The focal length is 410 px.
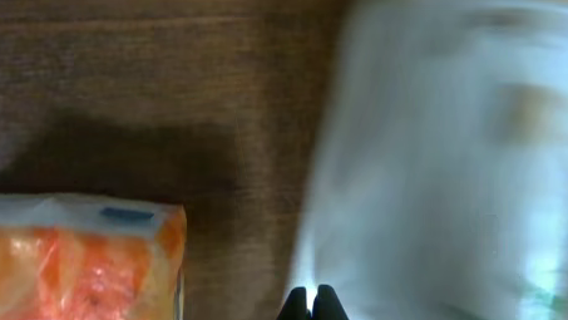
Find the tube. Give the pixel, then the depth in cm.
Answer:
[478, 176], 11.4 cm

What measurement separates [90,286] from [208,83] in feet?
0.18

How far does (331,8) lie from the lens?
0.10 metres

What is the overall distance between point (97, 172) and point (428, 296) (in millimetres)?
101

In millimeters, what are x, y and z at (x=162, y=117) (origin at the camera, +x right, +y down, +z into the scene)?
(-31, -11, 109)

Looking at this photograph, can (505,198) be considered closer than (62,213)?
No

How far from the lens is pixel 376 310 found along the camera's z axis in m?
0.12

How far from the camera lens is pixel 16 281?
0.09m

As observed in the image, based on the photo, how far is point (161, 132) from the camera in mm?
110

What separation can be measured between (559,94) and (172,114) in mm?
108

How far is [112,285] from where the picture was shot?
9.1cm

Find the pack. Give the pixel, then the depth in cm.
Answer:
(52,295), 9.2 cm

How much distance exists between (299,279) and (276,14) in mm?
74

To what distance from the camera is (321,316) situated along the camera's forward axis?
0.255 feet

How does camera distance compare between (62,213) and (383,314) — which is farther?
(383,314)

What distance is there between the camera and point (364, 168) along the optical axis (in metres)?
0.11

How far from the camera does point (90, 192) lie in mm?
113

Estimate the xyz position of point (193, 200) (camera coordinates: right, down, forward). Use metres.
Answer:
(-0.024, 0.011, 0.114)
